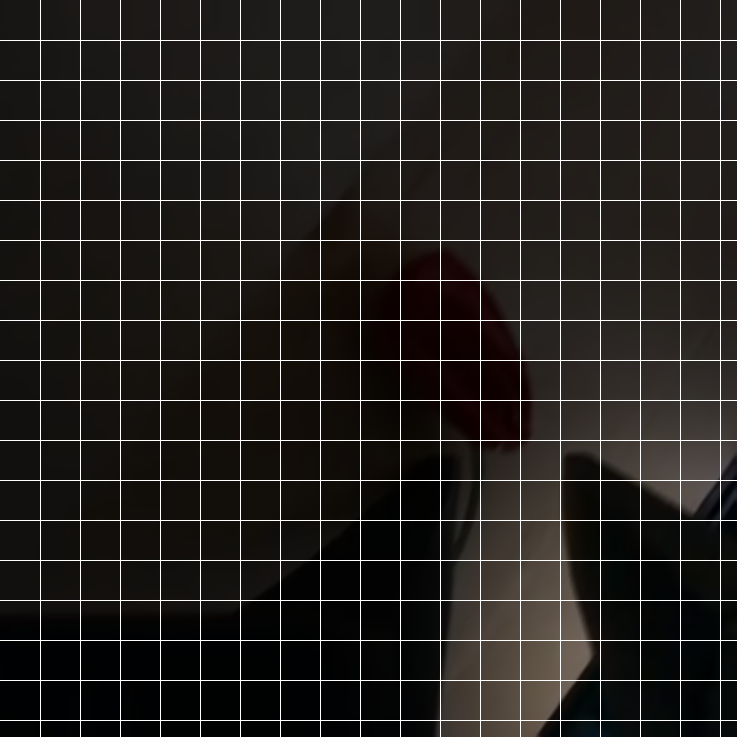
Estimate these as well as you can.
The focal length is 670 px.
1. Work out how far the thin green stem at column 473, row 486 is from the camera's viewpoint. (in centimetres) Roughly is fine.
10
